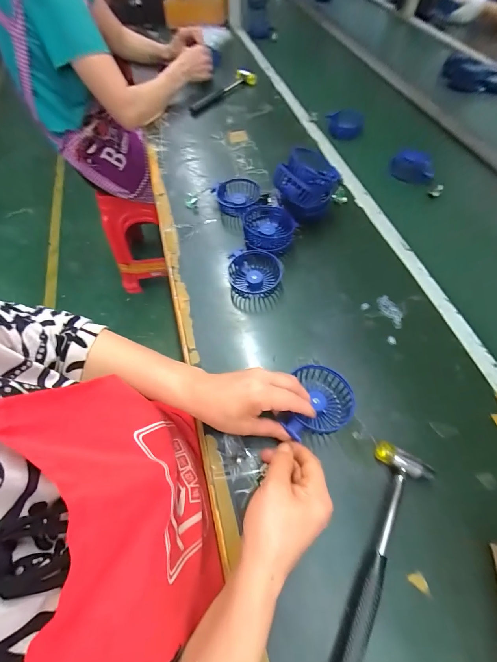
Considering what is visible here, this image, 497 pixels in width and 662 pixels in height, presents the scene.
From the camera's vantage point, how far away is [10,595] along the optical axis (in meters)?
0.171

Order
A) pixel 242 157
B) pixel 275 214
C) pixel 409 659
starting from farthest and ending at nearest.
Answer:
1. pixel 242 157
2. pixel 275 214
3. pixel 409 659

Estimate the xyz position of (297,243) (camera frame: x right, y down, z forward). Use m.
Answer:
(0.091, -0.162, 0.521)

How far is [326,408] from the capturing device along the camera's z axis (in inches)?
14.47

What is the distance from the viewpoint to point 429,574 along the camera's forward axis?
0.972ft

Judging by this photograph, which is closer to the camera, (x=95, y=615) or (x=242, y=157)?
(x=95, y=615)

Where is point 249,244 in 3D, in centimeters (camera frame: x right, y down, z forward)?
(0.1, -15.0, 48.8)

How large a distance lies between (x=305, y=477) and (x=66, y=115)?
3.118 ft

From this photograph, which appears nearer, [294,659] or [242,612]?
[242,612]

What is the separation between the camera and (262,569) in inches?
9.25

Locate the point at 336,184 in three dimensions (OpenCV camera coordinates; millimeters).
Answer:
(158, -262, 501)

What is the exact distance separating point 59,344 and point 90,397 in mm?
107

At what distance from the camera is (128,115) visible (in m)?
0.719

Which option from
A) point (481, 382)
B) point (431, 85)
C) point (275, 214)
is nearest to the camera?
point (481, 382)

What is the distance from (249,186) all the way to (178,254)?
0.687 ft

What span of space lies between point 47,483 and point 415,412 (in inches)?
16.15

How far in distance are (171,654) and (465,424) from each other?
393 millimetres

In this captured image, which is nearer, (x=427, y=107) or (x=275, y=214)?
(x=275, y=214)

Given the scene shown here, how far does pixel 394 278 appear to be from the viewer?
45.9cm

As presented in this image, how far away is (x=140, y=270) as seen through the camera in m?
1.208

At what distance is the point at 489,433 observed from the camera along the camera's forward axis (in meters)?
0.354

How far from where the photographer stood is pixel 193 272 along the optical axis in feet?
1.686

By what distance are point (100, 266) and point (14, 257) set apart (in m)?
0.692
